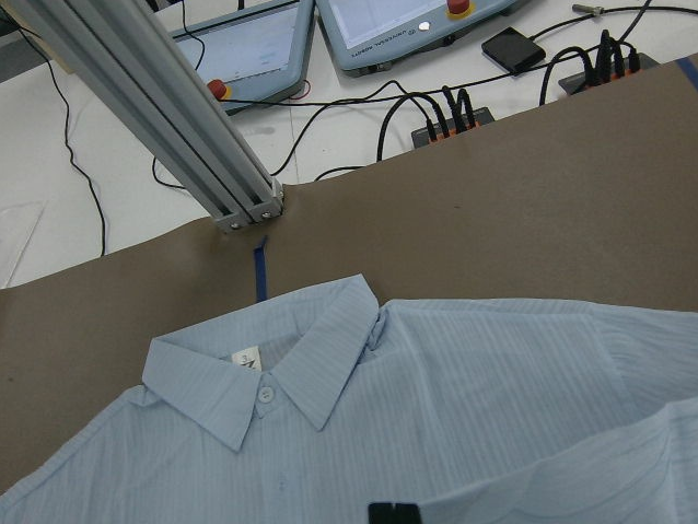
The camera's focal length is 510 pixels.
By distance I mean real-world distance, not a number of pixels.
| Euclidean distance the spot at (650, 316) to the spot at (671, 205) | 9 cm |
| depth of the spot at (650, 316) | 33 cm |
| real distance the spot at (398, 163) to the spot at (388, 438) | 25 cm |
